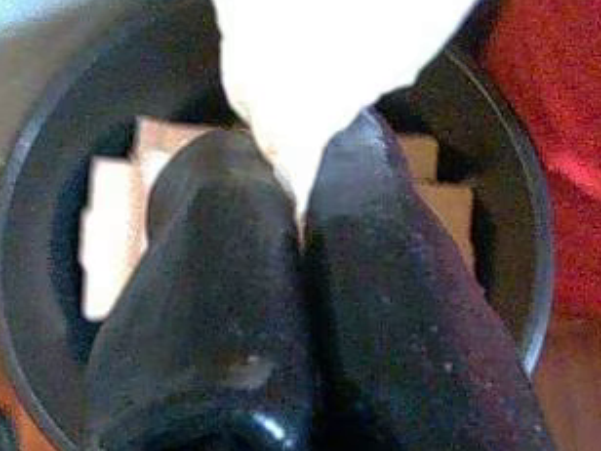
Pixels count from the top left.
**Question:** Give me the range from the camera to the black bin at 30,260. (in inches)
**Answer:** 17.4 inches

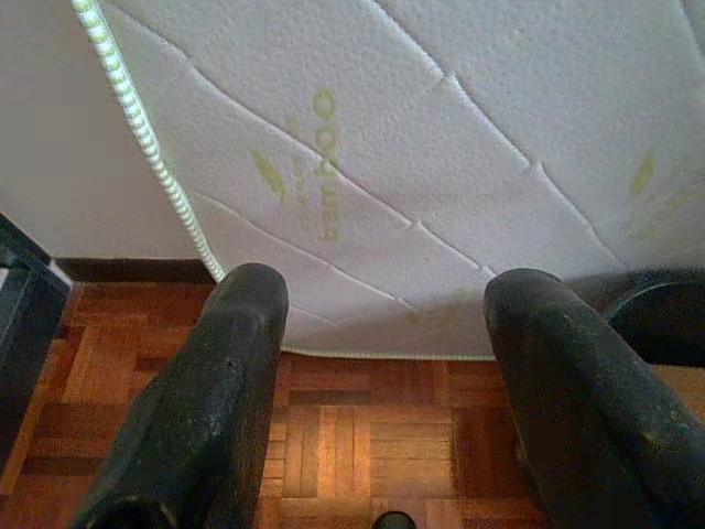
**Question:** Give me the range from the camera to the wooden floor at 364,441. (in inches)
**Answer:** 25.9 inches

